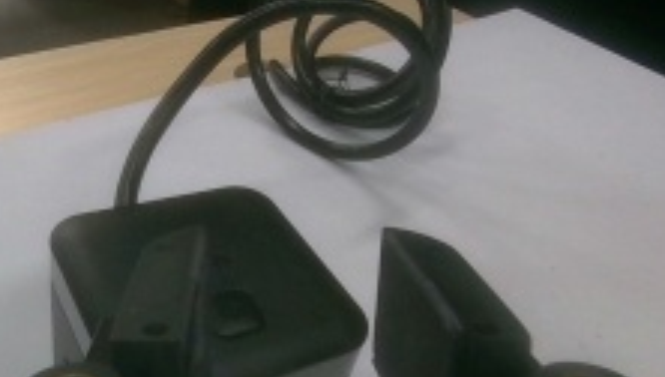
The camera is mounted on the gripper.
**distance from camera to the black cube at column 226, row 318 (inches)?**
5.3 inches.

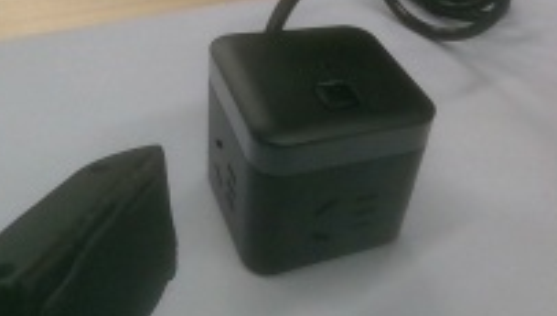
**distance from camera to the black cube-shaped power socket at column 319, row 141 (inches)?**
6.6 inches.

